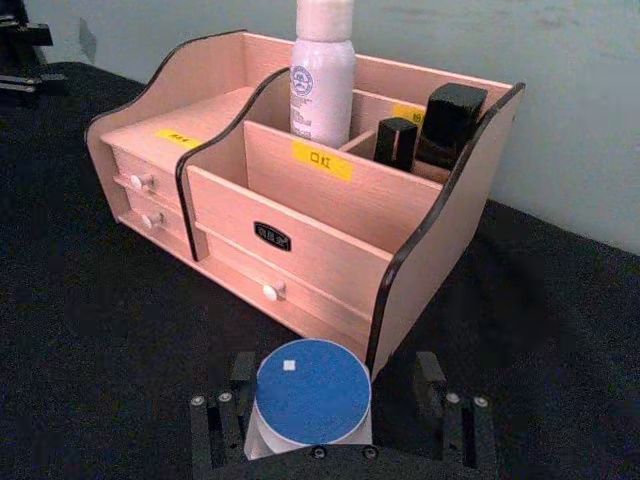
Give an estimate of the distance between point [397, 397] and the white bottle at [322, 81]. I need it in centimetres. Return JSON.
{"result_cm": 20.4}
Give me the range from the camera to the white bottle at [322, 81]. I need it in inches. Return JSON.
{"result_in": 10.0}
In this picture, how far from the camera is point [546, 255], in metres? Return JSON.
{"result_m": 0.339}
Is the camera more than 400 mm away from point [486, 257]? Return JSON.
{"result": false}
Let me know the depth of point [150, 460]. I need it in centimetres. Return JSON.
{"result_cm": 20.5}
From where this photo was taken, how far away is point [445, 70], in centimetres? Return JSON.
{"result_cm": 38.4}
